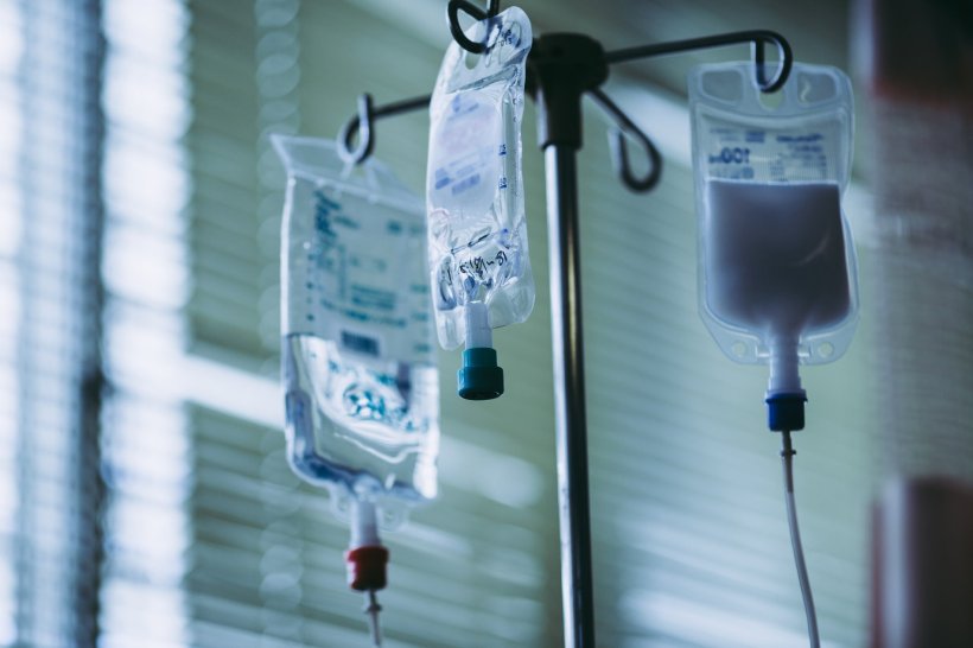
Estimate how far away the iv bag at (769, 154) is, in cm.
137.9
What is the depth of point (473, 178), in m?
1.33
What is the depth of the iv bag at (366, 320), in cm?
146.0
